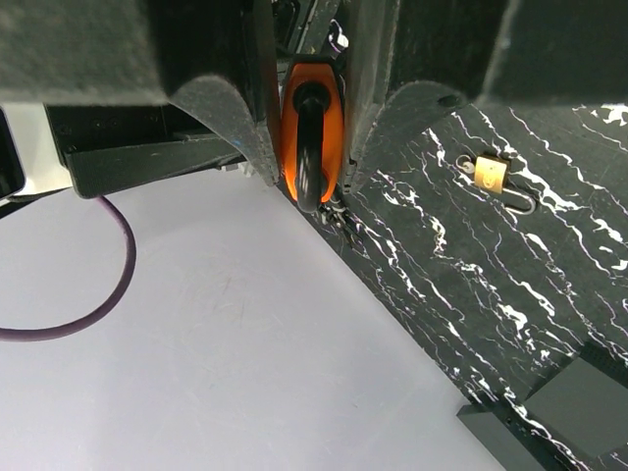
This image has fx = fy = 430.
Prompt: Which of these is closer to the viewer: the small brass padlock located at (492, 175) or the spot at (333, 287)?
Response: The small brass padlock located at (492, 175)

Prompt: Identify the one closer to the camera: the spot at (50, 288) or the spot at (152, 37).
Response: The spot at (152, 37)

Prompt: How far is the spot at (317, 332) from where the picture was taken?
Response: 742 millimeters

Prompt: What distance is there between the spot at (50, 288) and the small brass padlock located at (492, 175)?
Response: 637 millimeters

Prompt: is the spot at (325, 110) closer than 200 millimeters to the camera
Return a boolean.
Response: True

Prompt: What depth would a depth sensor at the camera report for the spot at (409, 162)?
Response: 526 millimeters

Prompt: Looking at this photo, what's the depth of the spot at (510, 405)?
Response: 661 millimeters

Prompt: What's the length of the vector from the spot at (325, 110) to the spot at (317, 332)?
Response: 654 millimeters

